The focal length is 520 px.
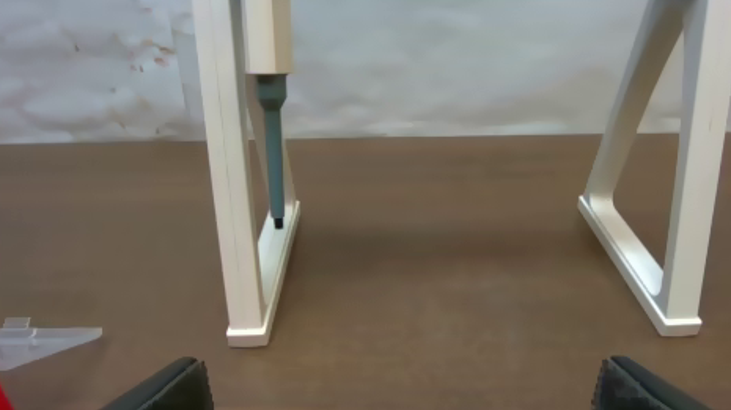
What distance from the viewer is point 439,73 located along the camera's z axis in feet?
1.968

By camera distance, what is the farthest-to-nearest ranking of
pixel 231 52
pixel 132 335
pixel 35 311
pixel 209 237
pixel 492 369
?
1. pixel 209 237
2. pixel 35 311
3. pixel 132 335
4. pixel 492 369
5. pixel 231 52

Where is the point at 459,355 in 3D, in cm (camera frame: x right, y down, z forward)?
(6.1, 9.7, 32.6)

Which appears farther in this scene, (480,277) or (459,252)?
(459,252)

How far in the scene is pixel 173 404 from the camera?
0.274ft

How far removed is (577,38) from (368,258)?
37.1cm

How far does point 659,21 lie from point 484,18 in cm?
27.5

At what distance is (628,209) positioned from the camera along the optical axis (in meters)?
0.469

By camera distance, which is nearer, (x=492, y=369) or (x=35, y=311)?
(x=492, y=369)

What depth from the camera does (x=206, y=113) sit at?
1.000 ft

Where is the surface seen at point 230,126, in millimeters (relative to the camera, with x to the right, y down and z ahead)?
(-78, -46, 307)

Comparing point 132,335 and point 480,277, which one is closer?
point 132,335

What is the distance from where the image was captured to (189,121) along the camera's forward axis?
25.03 inches

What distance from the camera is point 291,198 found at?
467 millimetres

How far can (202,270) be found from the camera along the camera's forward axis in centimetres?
41.7

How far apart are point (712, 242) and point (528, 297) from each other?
18.7 centimetres

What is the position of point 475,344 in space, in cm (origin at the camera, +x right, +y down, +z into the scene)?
(7.3, 9.2, 33.3)

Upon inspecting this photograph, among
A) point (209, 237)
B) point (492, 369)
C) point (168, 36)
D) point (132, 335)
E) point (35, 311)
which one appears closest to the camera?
point (492, 369)

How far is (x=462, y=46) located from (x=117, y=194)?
0.404 metres

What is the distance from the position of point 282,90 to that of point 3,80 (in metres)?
0.514

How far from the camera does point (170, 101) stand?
0.625m

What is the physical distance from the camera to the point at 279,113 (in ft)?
0.981

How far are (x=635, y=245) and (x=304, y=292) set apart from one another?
26.1cm
